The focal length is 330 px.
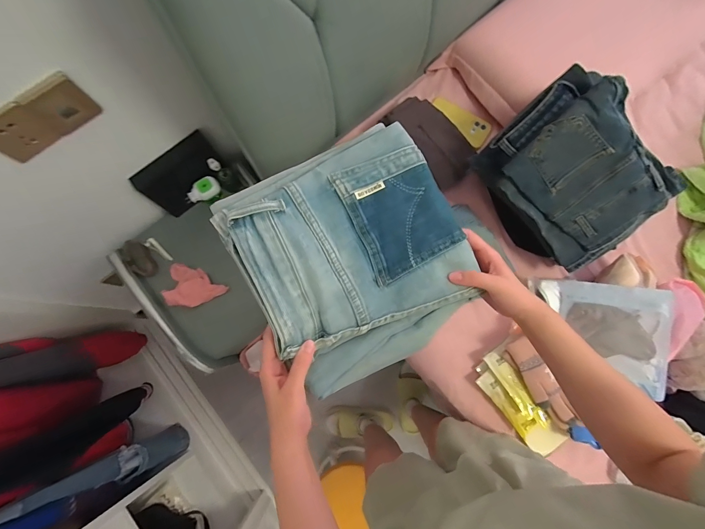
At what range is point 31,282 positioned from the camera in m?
0.834

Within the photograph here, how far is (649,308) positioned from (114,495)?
133.3 centimetres

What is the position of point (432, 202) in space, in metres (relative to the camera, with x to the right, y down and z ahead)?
(0.092, -0.071, 0.373)

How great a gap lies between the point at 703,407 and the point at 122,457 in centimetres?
137.0

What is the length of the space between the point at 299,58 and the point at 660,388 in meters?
0.879

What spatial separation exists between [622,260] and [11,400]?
1.506 metres

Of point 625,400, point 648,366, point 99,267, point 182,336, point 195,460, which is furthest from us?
point 195,460

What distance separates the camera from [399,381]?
1263mm

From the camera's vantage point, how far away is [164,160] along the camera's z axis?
0.792 metres

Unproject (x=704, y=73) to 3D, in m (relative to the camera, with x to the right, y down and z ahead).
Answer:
(0.940, -0.511, 0.869)

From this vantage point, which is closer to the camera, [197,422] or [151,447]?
[151,447]

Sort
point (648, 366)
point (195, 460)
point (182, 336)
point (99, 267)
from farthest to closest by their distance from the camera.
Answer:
1. point (195, 460)
2. point (99, 267)
3. point (182, 336)
4. point (648, 366)

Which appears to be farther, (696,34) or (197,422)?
(197,422)

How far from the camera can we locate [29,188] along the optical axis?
783 mm

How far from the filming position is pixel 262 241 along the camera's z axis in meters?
0.333

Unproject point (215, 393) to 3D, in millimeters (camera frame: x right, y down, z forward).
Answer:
(-552, 520, 1310)

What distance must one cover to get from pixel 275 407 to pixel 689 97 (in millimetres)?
1266

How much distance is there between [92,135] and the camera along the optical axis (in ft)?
2.831

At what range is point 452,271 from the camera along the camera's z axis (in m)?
0.374

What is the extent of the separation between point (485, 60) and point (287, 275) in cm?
86.8

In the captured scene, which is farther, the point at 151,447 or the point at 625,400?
the point at 151,447

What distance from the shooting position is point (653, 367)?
61.5 cm

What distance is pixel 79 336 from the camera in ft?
3.463
